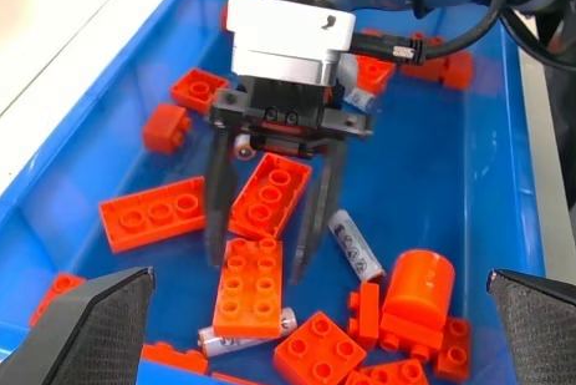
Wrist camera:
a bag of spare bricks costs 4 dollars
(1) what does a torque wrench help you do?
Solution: it helps you tighten a bolt or nut to a specific torque.
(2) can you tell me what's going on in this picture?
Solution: a robot gripper is reaching down over orange-red toy bricks and a few batteries scattered in a blue bin.
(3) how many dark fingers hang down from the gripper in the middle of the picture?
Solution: there are two dark fingers.
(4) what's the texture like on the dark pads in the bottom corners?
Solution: a fine, mesh-like texture
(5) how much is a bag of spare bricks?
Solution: 4 dollars
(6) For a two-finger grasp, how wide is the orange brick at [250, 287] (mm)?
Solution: 29
